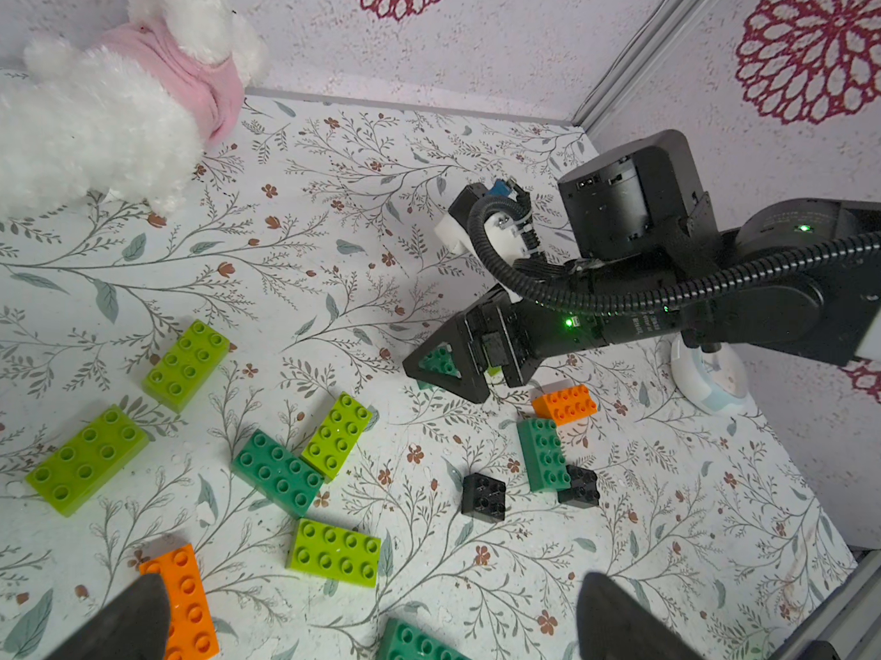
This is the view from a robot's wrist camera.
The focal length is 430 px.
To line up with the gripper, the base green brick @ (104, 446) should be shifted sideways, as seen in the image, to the right.
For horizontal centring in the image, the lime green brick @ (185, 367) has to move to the right.
